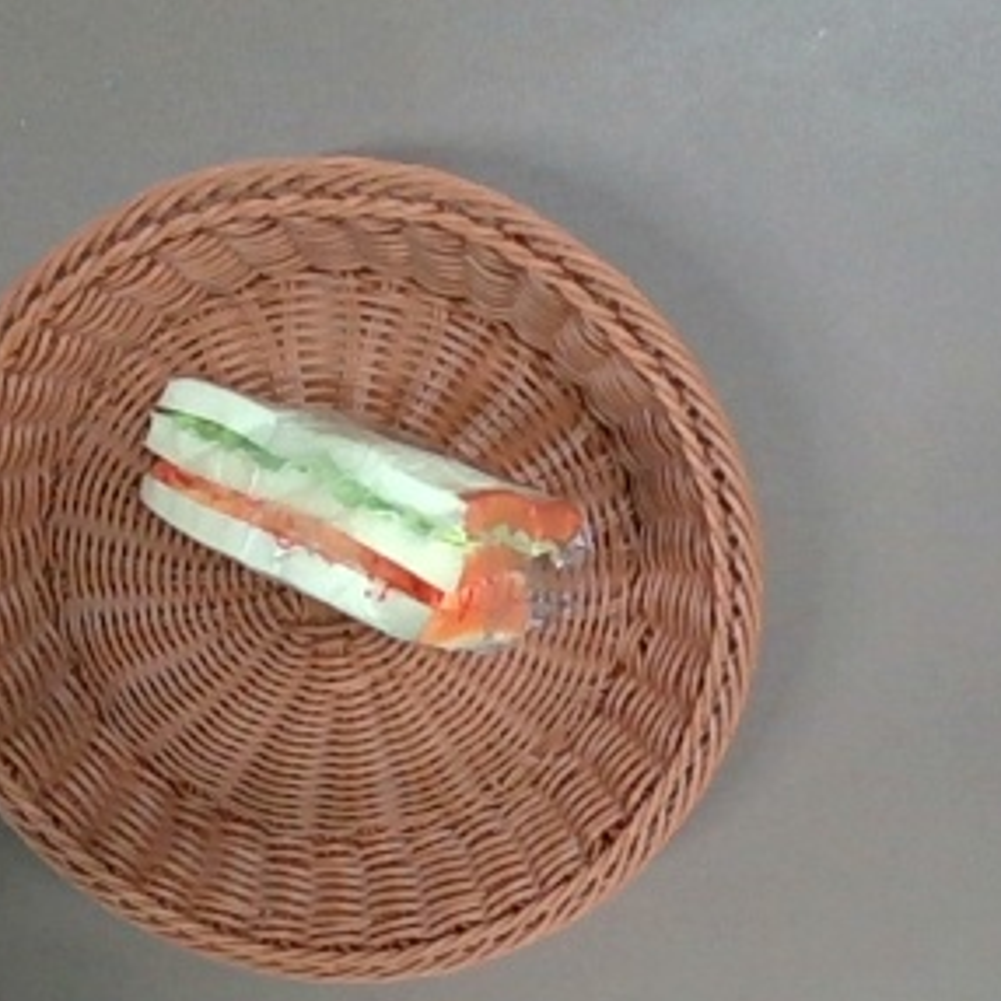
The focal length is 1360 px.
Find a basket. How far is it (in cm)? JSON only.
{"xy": [334, 841], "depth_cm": 53.0}
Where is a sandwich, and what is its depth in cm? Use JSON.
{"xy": [351, 509], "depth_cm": 41.9}
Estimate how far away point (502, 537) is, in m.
0.42
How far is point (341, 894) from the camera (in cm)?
51.8
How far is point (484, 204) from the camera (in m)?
0.42
